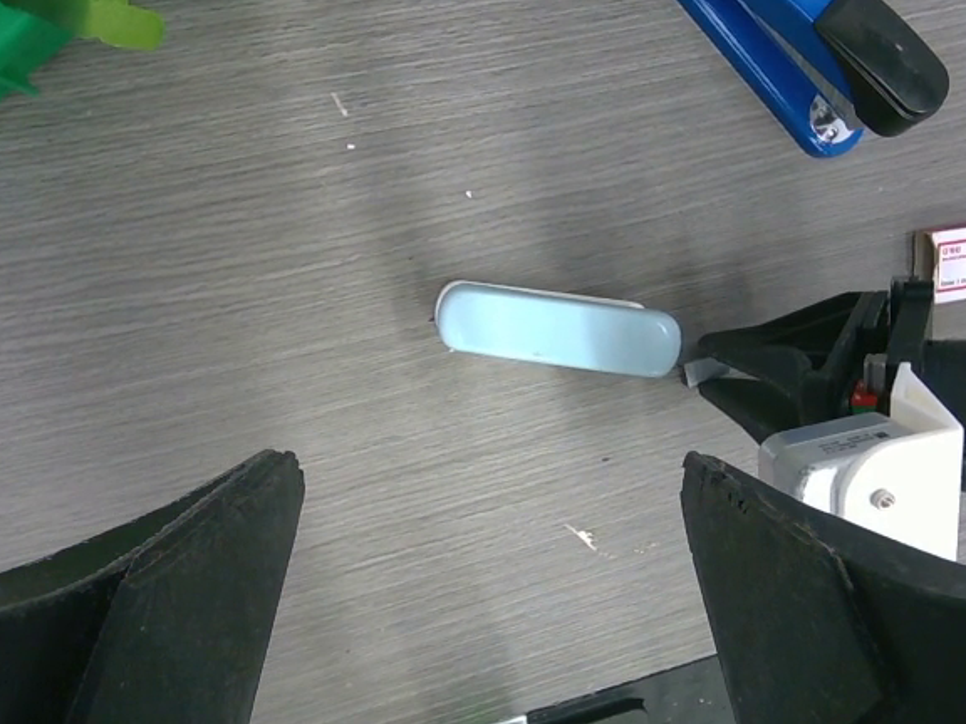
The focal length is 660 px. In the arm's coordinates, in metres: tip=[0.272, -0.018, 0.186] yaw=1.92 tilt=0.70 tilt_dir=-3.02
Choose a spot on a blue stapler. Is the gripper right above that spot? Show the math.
Blue stapler: pixel (839, 67)
Spot straight below the gripper: (424, 351)
Gap right in the image ≈ 0.170 m
Gap up in the image ≈ 0.123 m
Image right, in the arm's axes = (cos(yaw), sin(yaw)) = (cos(1.92), sin(1.92)) = (-0.342, 0.940)
Image up, in the arm's axes = (-sin(yaw), cos(yaw)) = (-0.940, -0.342)
Move = gap right × image right + gap up × image up = 0.170 × (-0.342, 0.940) + 0.123 × (-0.940, -0.342) = (-0.174, 0.118) m
New position = tip + move = (0.272, -0.018) + (-0.174, 0.118) = (0.098, 0.100) m
Length of the move = √((-0.174)² + 0.118²) = 0.210 m
Lined up (within 0.02 m)? 0.210 ≥ 0.02, so no
